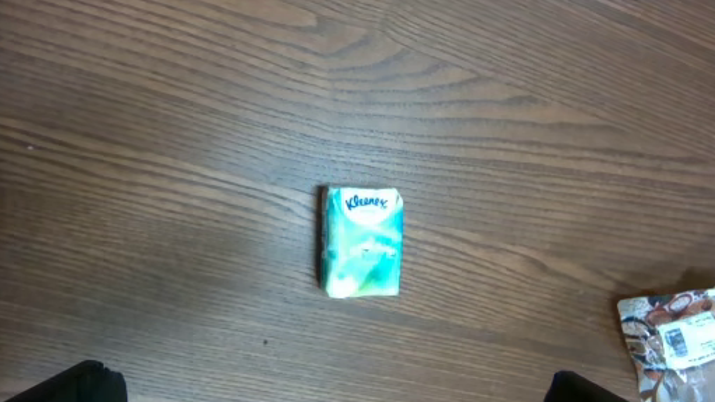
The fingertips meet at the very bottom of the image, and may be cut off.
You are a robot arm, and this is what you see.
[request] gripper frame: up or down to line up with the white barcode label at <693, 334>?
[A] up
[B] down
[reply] [B]
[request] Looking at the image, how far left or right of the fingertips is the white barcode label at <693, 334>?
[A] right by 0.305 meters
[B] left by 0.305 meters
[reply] [A]
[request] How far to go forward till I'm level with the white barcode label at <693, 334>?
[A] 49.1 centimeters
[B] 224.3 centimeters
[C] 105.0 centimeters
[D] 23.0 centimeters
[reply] [D]
